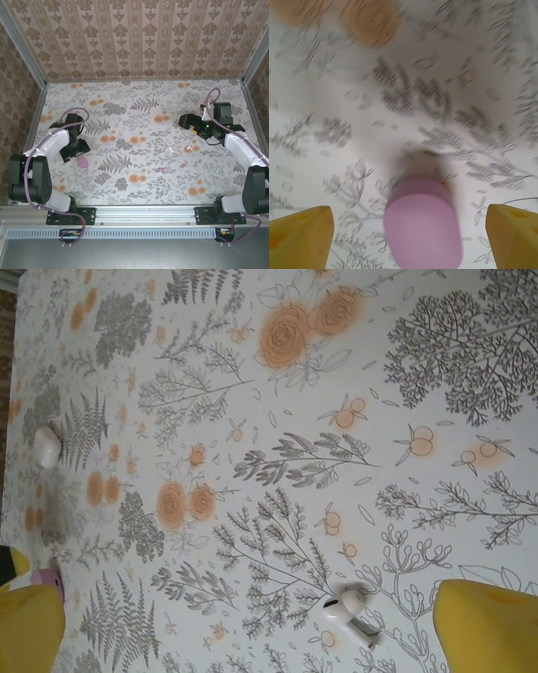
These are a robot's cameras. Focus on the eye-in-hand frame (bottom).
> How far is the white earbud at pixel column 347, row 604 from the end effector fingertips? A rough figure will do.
roughly 14 cm
